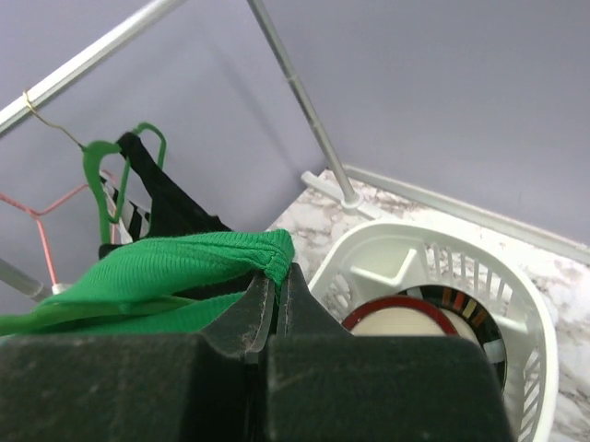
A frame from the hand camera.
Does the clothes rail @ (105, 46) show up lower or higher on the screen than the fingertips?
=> In the picture, the clothes rail @ (105, 46) appears higher than the fingertips.
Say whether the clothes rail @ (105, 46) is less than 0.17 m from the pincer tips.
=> no
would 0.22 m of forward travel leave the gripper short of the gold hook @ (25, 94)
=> yes
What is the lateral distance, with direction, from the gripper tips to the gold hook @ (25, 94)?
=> Maybe 286 mm to the left.
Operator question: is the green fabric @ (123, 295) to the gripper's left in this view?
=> yes
